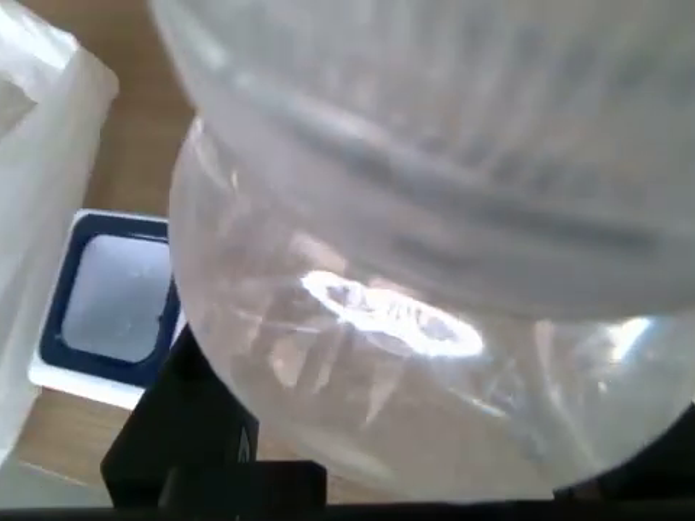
Report the depth value at the white barcode scanner at (112, 313). Answer in millimetres. -> 272 millimeters
Point (84, 89) vs point (126, 297): is the first one nearer the camera? -> no
what depth is point (106, 251) at
Answer in millimetres. -> 282 millimeters
hey which is further back, point (36, 157) or point (132, 110) -> point (132, 110)
Under 600 millimeters from the camera, point (34, 322)? -> yes
Estimate the distance that separates the white barcode scanner at (112, 313) and point (22, 437). Answer in millimetres. -> 127 millimeters
Estimate the distance that separates point (36, 157) and point (126, 297). Answer in millimetres. -> 114 millimeters
Roughly how far is point (132, 110) from point (84, 89) in the actual scene (millimetres)? -> 61 millimeters
